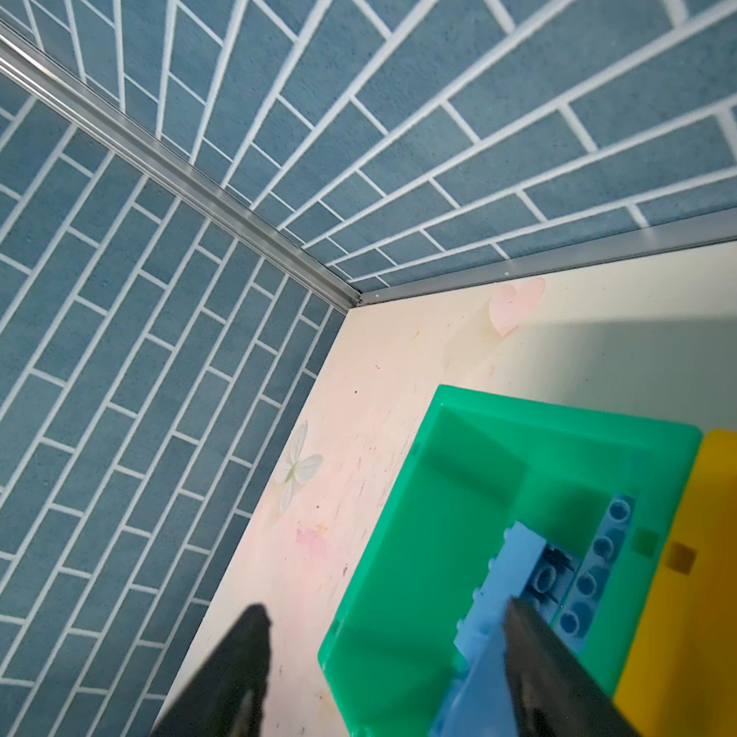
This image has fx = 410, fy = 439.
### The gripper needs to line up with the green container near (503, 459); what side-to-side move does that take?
Right: 70mm

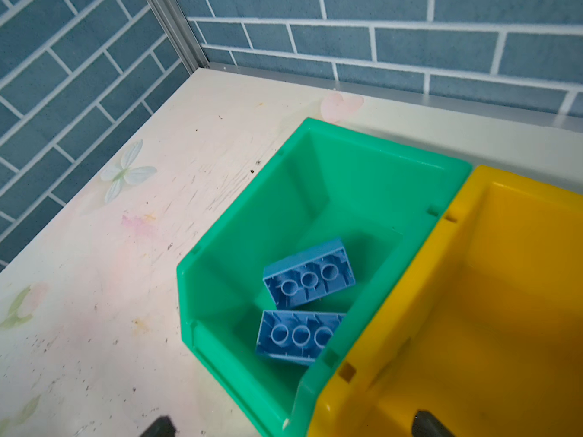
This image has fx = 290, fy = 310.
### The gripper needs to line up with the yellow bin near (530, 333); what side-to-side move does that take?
Right: 149mm

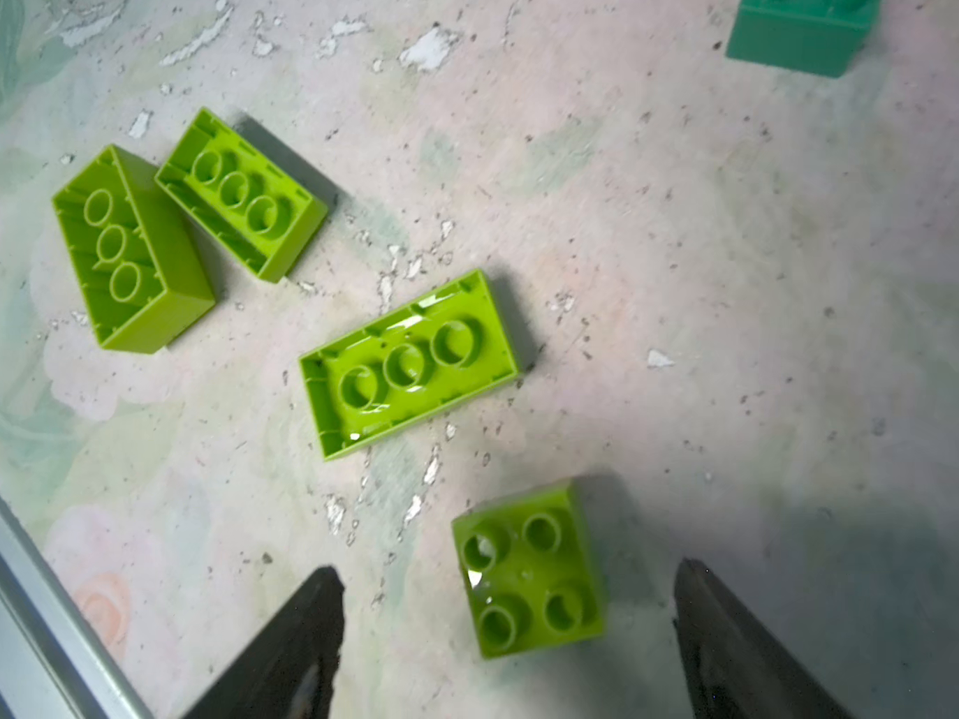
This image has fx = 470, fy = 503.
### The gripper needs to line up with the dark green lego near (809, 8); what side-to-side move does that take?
Right: 80mm

